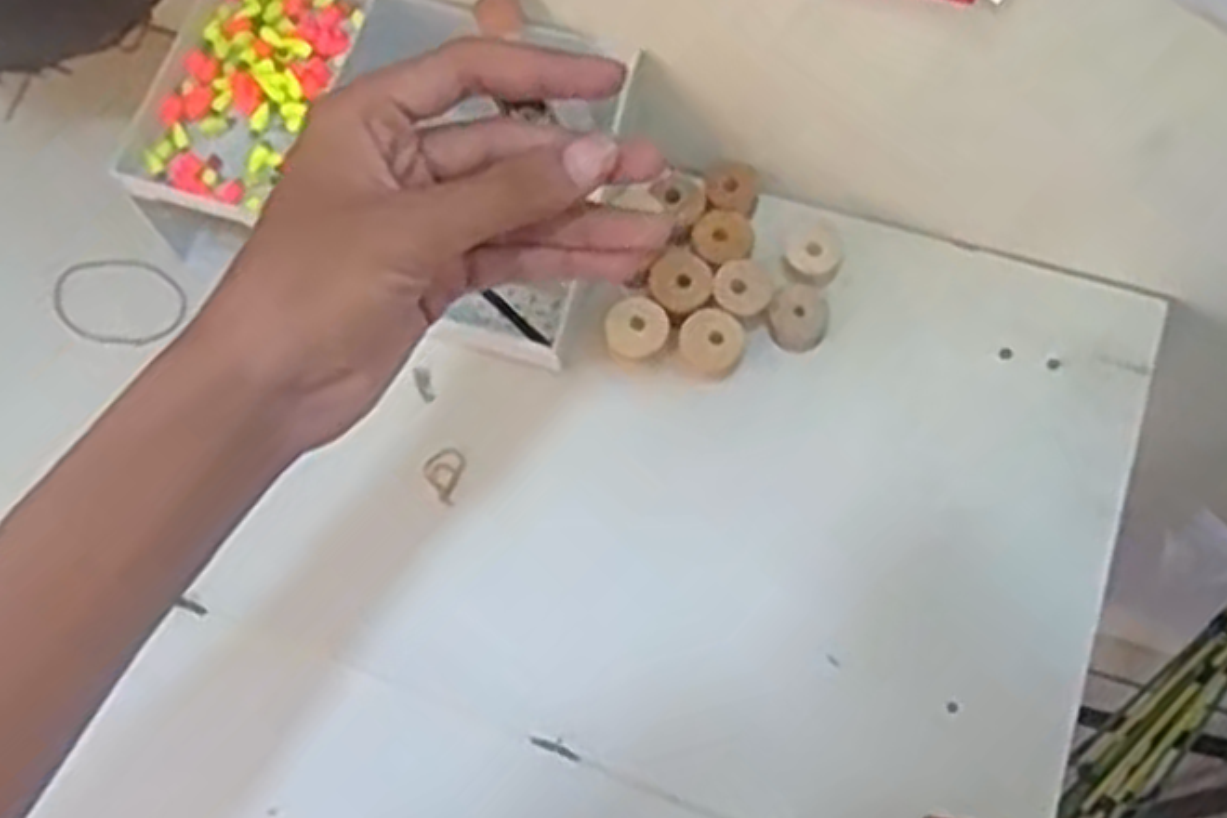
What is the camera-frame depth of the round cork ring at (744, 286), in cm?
74.3
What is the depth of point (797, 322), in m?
0.74
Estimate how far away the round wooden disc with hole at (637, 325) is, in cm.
73.5
